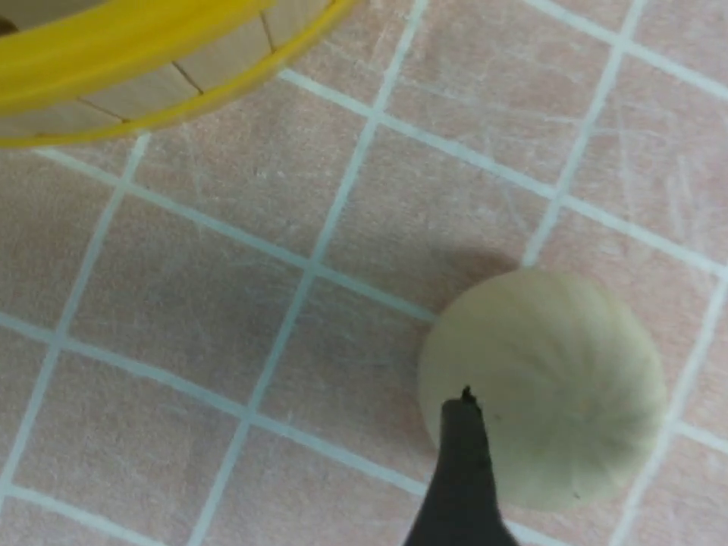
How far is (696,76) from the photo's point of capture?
17.3 cm

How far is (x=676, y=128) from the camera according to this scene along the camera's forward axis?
17.3 centimetres

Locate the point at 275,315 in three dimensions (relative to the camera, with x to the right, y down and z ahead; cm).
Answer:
(-2.2, 1.0, 17.0)

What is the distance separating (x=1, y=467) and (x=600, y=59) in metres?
0.18

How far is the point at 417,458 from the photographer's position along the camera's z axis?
174 millimetres

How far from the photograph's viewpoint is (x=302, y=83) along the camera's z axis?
0.17m

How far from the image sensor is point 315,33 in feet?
0.52

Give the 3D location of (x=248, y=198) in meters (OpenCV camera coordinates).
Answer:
(-0.028, -0.018, 0.168)

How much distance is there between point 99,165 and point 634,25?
0.14 meters

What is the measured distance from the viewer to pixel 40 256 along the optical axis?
16.7 centimetres

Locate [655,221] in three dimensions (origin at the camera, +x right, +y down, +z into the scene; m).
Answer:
(0.073, -0.013, 0.174)

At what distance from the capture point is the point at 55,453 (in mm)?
170

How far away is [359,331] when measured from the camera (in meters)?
0.17

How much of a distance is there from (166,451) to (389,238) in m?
0.08

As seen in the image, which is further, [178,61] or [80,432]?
[80,432]

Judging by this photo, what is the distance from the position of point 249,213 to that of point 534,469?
0.09 meters

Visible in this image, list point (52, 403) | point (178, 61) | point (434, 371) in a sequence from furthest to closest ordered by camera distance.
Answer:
1. point (52, 403)
2. point (434, 371)
3. point (178, 61)

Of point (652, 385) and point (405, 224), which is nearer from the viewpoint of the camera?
point (652, 385)

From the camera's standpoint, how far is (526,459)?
13.7 centimetres

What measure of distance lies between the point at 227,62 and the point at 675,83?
0.360 feet

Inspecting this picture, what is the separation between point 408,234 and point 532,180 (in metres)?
0.03

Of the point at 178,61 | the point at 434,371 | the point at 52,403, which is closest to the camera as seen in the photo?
the point at 178,61
